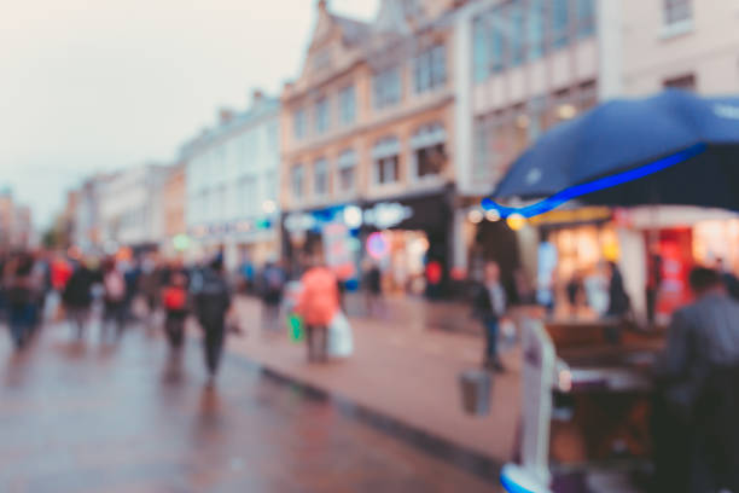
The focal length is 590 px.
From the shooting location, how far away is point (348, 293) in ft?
92.9

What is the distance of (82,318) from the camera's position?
13.7 m

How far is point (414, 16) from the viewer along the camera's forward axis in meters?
19.5

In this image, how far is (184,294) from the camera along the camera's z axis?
10.8 metres

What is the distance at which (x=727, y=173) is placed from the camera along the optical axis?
4.40 m

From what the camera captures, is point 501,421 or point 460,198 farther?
point 460,198

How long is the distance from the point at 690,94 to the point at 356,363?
7584mm

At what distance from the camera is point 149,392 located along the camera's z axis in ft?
26.0

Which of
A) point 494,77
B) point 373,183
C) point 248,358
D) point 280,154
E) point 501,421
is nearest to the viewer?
point 501,421

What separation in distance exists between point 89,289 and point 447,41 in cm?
1655

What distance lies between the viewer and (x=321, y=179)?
105ft

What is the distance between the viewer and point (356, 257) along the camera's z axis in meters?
28.8

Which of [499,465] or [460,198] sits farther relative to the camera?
[460,198]

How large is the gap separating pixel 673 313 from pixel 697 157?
1.34 meters

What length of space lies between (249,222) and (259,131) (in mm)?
5832

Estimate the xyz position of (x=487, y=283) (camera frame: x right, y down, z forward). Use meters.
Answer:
(1.94, 0.61, 9.77)

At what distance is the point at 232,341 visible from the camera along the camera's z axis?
43.5 ft

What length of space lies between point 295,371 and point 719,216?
11292 millimetres

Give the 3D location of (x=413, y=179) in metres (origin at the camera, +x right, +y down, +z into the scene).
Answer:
(1.90, -2.89, 25.55)

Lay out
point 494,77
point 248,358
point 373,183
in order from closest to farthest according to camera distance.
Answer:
point 248,358 < point 494,77 < point 373,183

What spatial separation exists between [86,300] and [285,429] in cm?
929

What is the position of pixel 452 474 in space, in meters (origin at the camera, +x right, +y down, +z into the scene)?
(0.71, 1.94, 5.05)

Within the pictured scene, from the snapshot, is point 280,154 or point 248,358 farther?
point 280,154
